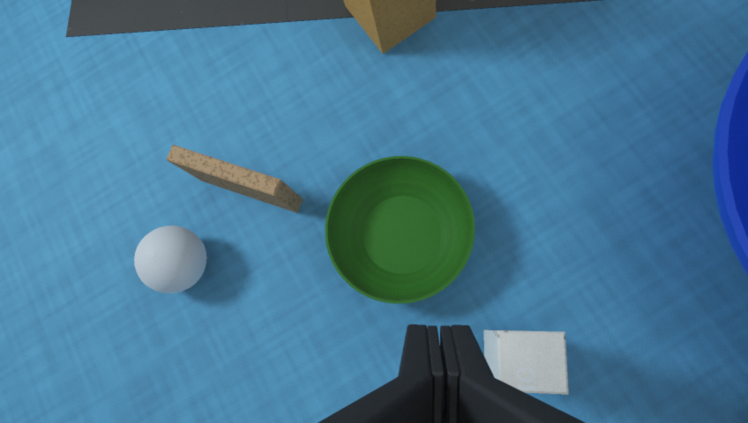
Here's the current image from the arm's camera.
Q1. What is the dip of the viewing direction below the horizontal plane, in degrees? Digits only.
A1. 75

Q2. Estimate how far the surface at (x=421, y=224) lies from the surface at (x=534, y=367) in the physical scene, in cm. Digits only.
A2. 12.4

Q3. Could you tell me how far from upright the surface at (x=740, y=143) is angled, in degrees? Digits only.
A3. 39

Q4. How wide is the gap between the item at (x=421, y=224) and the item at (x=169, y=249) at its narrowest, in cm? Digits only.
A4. 7.5

